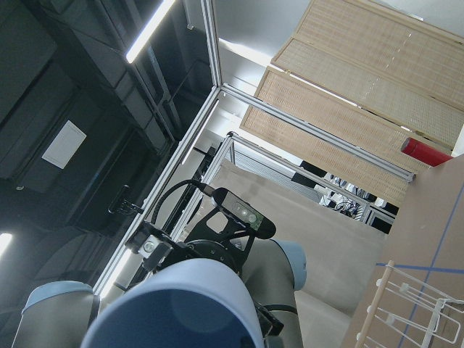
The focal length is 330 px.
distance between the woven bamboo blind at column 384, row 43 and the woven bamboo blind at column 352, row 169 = 80 cm
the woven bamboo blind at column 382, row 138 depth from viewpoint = 174 cm
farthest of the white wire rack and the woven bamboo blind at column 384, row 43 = the woven bamboo blind
